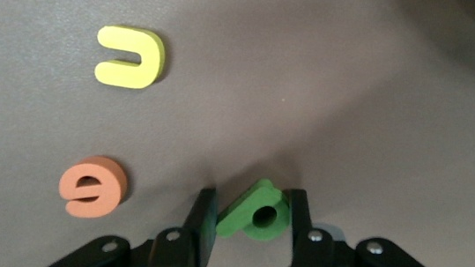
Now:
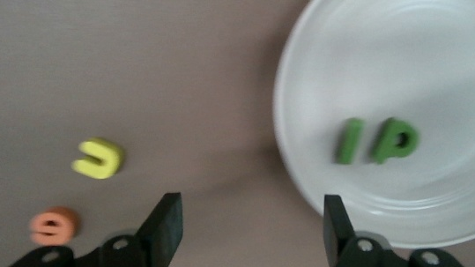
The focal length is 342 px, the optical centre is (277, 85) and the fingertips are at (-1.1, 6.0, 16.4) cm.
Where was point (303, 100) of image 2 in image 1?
out of view
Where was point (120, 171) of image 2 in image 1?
[167, 73]
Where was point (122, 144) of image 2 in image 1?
[160, 26]
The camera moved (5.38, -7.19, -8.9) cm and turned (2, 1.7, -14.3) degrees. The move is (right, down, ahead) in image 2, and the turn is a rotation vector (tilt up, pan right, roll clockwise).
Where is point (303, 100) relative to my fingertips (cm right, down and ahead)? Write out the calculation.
Same point in image 1: out of view, so can't triangulate
Estimated depth ≈ 21.6 cm
Right of the camera = (x - centre x) × depth / focal length = (303 - 277) × 21.6 / 342 = 1.6 cm
Down from the camera = (y - centre y) × depth / focal length = (100 - 85) × 21.6 / 342 = 0.9 cm
Offset = (right, down, depth) - fingertips = (1.6, 0.9, 21.6) - (-1.1, 6.0, 16.4) = (2.7, -5.1, 5.2) cm
Between the fingers? no
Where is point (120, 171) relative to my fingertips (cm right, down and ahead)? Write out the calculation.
Same point in image 1: (167, 73)
Lens distortion: small
With the camera's turn undone = (167, 73) rotated by (-2, -1.7, 14.3) degrees = (161, 56)
Shift in y = 56 - 171 = -115 px
Pixels from centre = 56 - 85 = -29 px
Depth = (focal length × move down - pixels from centre × move ahead) / shift = (342 × (-7.19) - (-29) × (-8.9)) / (-115) = (-2458.98 - 258.1) / (-115) = -2717.08 / (-115) = 23.6 cm
Right of the camera = (x - centre x) × depth / focal length = (120 - 277) × 23.6 / 342 = -10.8 cm
Down from the camera = (y - centre y) × depth / focal length = (171 - 85) × 23.6 / 342 = 5.9 cm
Offset = (right, down, depth) - fingertips = (-10.8, 5.9, 23.6) - (-1.1, 6.0, 16.4) = (-9.7, -0.1, 7.2) cm
Between the fingers? no
